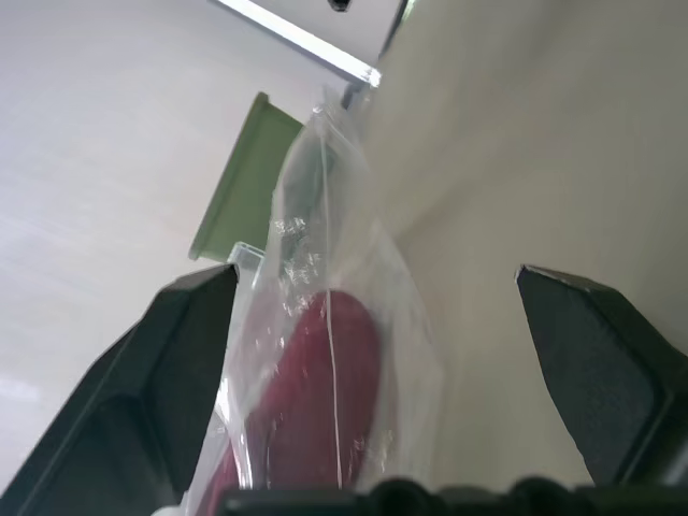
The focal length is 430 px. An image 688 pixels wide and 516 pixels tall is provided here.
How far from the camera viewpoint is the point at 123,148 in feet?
2.577

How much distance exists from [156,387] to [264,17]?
1.041m

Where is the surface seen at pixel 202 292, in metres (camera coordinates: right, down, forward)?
(-0.026, 0.006, 0.079)

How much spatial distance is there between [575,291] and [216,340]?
7.0 cm

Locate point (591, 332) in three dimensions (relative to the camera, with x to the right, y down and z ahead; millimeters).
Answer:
(43, 13, 73)

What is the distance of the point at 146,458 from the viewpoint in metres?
0.063

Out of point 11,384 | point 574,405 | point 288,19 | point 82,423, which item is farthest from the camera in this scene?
point 288,19

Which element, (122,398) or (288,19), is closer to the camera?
(122,398)

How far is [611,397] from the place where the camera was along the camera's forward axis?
6.9 cm

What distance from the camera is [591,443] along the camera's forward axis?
7.4cm

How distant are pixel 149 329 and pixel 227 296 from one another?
0.028 meters

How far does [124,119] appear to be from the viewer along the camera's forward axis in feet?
2.633

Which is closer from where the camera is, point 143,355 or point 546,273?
point 143,355

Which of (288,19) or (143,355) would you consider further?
(288,19)

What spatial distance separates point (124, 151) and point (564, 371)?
34.15 inches

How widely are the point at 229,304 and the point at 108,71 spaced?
93.2cm

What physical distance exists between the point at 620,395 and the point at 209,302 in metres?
0.073

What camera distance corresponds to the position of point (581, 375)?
0.076 meters

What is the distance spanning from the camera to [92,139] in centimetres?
77.9

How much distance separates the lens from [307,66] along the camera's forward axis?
38.44 inches

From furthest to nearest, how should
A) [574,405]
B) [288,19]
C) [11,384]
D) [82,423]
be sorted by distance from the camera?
1. [288,19]
2. [11,384]
3. [574,405]
4. [82,423]

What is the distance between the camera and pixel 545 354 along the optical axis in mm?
90

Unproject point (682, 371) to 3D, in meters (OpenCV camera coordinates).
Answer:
(0.049, 0.016, 0.061)
